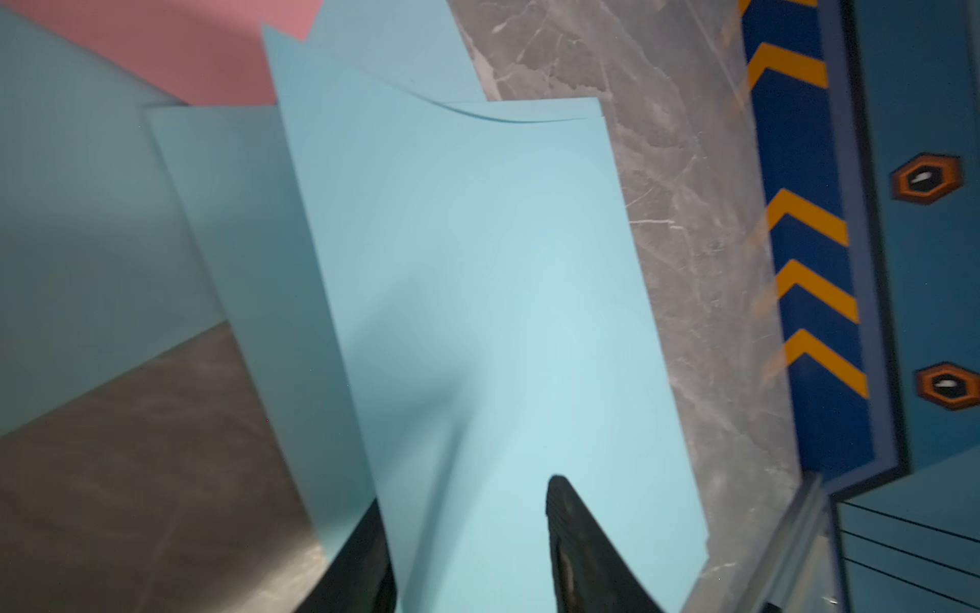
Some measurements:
Question: How much space is there between your fingertips and the pink paper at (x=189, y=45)?
Answer: roughly 0.143 m

